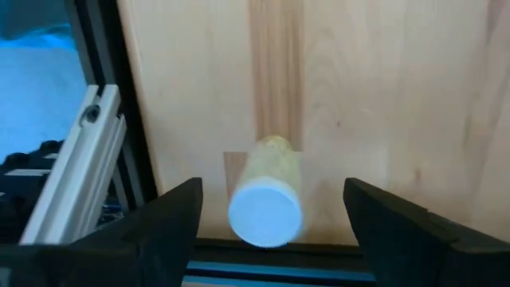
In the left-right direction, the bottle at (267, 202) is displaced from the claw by 0.6 cm to the left.
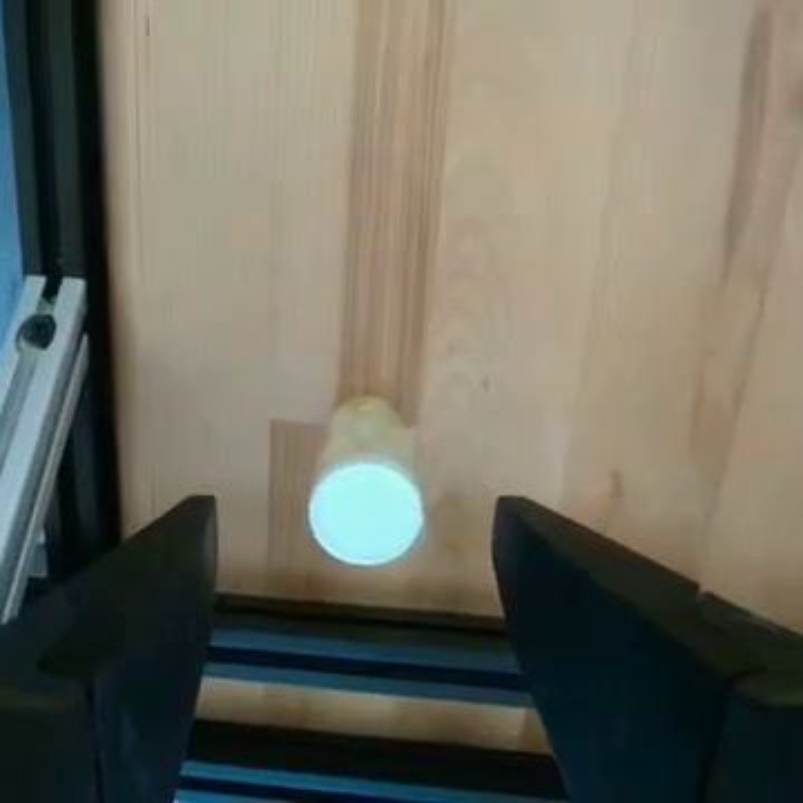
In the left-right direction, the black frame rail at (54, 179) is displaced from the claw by 8.5 cm to the left.
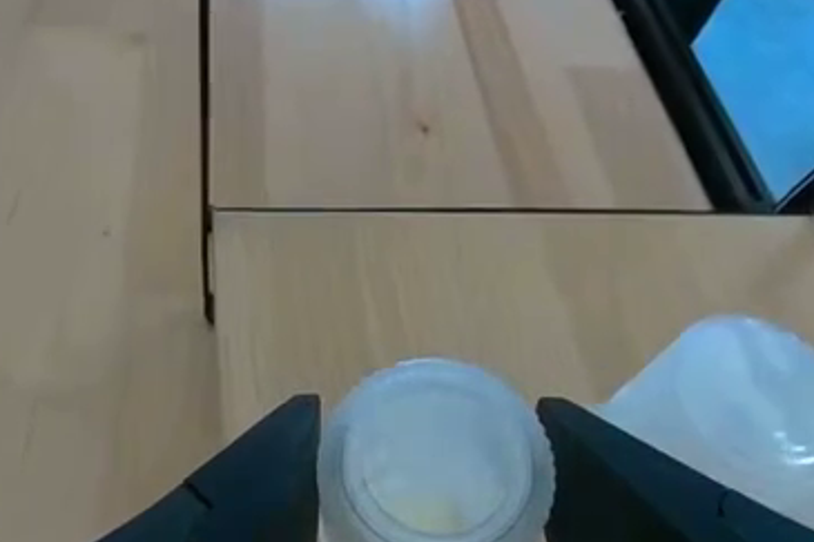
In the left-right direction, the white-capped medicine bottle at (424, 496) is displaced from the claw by 0.2 cm to the left.
